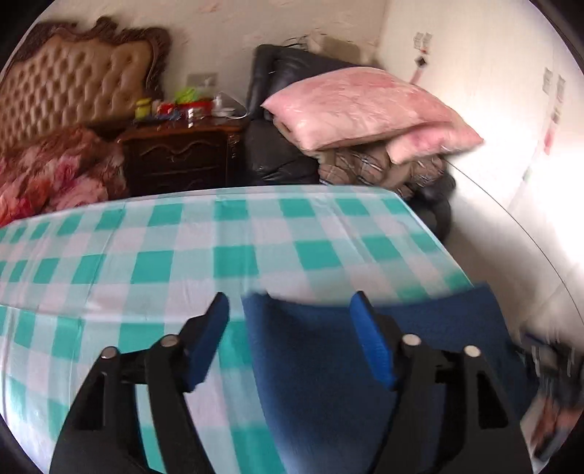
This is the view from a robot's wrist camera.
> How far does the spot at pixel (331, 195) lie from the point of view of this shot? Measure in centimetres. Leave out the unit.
44.9
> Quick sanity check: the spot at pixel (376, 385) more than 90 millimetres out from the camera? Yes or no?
Yes.
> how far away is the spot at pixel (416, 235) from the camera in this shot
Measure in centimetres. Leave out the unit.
39.2
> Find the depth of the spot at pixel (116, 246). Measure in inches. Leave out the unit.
10.2
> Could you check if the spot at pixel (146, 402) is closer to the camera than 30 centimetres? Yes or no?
Yes.
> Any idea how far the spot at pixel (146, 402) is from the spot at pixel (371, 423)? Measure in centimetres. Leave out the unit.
20.0
